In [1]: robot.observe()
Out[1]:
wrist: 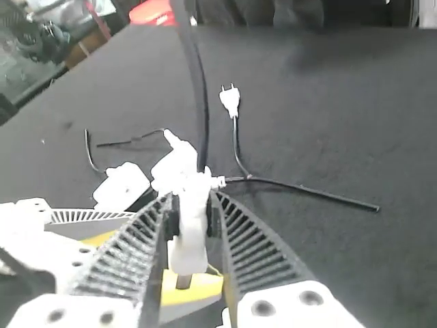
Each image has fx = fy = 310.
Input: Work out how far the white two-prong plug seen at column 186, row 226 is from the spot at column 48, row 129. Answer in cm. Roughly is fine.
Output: 47
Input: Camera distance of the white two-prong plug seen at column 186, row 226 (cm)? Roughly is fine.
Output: 12
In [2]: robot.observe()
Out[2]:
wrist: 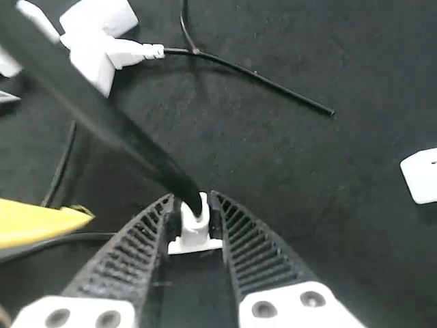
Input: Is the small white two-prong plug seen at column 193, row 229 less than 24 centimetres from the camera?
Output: Yep
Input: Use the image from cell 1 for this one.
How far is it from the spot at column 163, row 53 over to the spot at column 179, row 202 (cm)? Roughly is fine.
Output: 49
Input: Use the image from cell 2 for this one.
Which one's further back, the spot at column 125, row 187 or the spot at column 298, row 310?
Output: spot at column 125, row 187
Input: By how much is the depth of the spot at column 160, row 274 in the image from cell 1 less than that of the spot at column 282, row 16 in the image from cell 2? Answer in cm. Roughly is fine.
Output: 14
